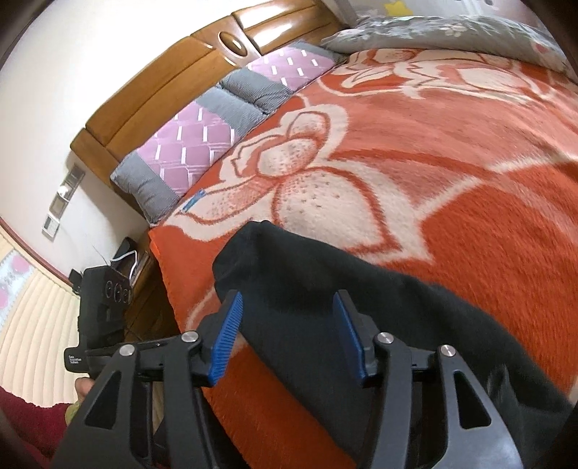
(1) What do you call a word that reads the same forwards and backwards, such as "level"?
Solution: A palindrome
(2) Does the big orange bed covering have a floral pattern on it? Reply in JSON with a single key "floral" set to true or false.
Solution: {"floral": true}
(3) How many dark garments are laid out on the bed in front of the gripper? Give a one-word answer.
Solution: One
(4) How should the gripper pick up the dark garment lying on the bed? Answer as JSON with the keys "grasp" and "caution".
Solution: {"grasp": "pinch a fold or edge of the fabric gently between the fingers", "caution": "avoid catching the bed covering underneath"}
(5) How much distance separates the camera from point x=223, y=170 (cm)? Tell me briefly.
Solution: Roughly 66.1 centimetres from the viewpoint.
